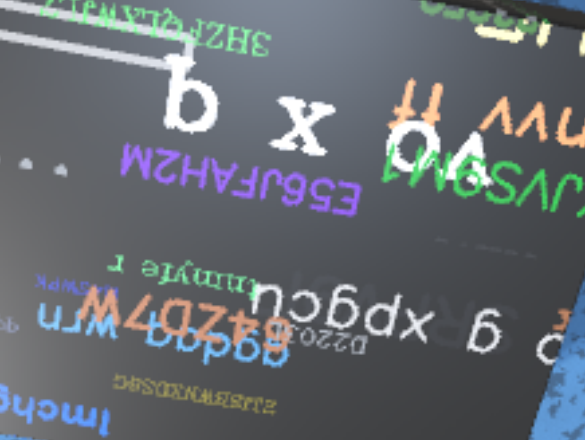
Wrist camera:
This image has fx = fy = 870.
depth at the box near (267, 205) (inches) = 6.7
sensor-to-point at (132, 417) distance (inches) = 7.4
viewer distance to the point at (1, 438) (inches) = 9.3
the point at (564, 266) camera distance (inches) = 6.9
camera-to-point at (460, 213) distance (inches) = 6.8
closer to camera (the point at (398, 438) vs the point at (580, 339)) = point at (398, 438)
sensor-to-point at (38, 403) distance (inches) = 7.3
